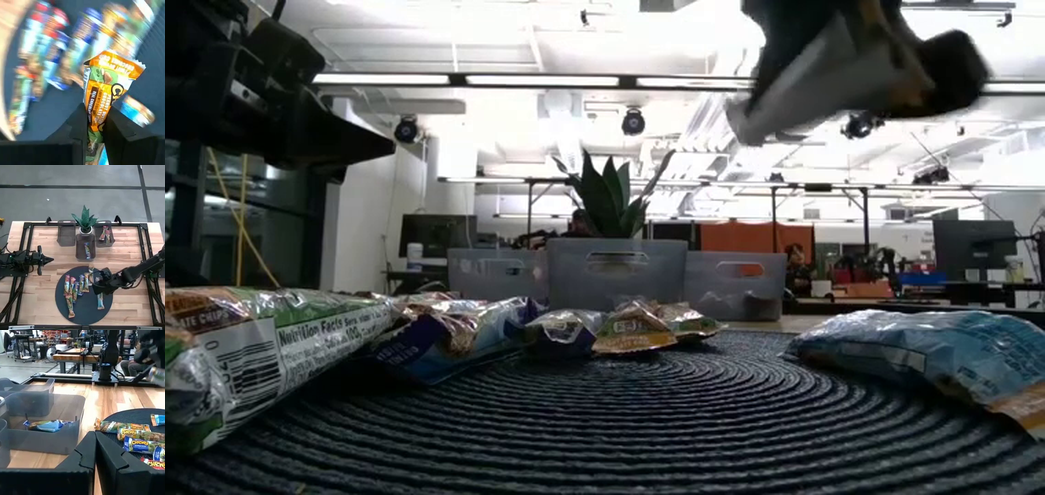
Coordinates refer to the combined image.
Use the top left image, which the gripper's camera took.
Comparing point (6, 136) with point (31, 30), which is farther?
point (6, 136)

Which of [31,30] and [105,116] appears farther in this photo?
[31,30]

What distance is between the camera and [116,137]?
0.224ft

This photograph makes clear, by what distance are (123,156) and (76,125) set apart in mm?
24

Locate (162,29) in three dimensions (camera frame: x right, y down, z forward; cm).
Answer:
(10.5, -7.1, 19.8)

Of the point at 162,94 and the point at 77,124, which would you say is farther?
the point at 162,94

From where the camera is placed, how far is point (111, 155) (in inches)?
3.00

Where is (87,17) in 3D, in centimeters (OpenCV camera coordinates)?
(0.7, -10.3, 23.4)

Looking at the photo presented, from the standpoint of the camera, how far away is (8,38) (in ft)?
1.087

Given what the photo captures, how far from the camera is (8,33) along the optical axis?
332 mm

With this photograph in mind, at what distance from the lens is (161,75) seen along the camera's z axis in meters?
0.200

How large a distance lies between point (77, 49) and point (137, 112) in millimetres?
129

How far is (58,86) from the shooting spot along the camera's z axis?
0.265m

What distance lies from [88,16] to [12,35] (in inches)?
7.40

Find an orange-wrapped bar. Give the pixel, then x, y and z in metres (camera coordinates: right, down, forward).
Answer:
(106, 87), at (0.014, 0.003, 0.085)

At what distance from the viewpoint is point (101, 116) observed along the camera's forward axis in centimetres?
8.6

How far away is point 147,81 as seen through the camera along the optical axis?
208 mm

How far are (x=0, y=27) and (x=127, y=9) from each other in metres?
0.293
